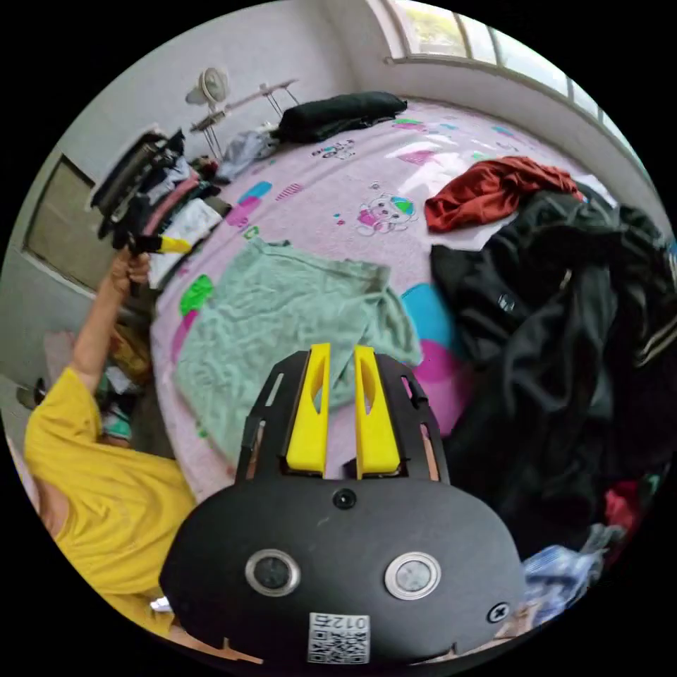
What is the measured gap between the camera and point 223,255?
63.0cm

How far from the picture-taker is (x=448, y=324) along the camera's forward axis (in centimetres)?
36.8

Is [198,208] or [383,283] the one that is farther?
[198,208]

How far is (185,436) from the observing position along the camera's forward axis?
42.5 cm

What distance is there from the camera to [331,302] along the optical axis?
0.431 metres

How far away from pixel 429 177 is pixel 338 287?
22.34 inches

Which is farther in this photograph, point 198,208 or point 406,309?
point 198,208

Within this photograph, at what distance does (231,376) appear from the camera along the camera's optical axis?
45.2cm

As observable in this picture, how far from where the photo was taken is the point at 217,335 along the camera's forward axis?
0.482 metres

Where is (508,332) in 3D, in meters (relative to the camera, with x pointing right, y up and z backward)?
(0.299, 0.024, -0.273)

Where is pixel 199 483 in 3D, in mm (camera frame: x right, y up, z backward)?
(-375, -372, -381)

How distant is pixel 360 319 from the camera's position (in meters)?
0.393

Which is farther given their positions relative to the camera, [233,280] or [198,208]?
[198,208]

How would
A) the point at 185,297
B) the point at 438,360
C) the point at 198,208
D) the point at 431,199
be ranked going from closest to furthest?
1. the point at 438,360
2. the point at 431,199
3. the point at 185,297
4. the point at 198,208

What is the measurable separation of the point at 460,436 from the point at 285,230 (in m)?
0.692

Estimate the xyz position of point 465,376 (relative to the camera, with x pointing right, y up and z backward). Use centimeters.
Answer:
(24.3, -5.7, -33.0)

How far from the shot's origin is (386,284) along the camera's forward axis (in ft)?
1.331

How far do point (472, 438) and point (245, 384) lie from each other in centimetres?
46.5

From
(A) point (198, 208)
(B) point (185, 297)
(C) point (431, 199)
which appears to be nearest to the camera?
(C) point (431, 199)

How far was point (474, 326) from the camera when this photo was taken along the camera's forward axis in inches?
12.06

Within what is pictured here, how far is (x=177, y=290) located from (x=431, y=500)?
3.300ft

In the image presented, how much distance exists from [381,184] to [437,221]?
0.280 meters

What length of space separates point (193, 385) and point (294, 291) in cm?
38.1
